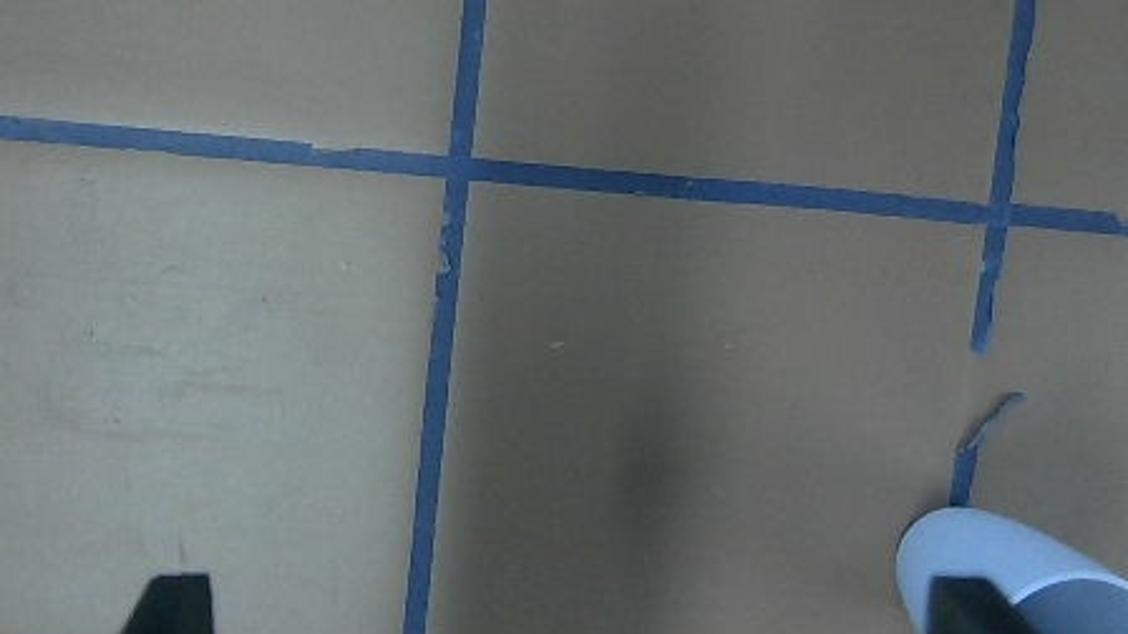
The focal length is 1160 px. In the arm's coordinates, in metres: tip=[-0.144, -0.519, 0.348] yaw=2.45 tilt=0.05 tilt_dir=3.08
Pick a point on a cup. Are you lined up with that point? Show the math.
Cup: pixel (1109, 632)
Spot straight below the gripper: (467, 255)
Offset right in the picture ≈ 0.251 m
Offset up in the picture ≈ -0.145 m
Picture right, in the arm's axes = (cos(yaw), sin(yaw)) = (cos(2.45), sin(2.45)) = (-0.770, 0.638)
Picture up, in the arm's axes = (-sin(yaw), cos(yaw)) = (-0.638, -0.770)
Move = offset right × picture right + offset up × picture up = 0.251 × (-0.770, 0.638) + (-0.145) × (-0.638, -0.770) = (-0.101, 0.272) m
Target = tip + move = (-0.144, -0.519) + (-0.101, 0.272) = (-0.245, -0.247) m
Distance to move = √((-0.101)² + 0.272²) = 0.290 m
Lined up (within 0.02 m)? 0.290 ≥ 0.02, so no
